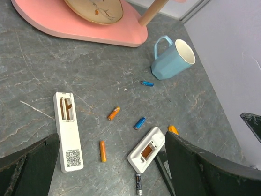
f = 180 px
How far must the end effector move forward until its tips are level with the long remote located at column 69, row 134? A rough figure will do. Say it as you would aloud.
Ten centimetres
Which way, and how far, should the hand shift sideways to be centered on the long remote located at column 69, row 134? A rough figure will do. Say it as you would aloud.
Left eight centimetres
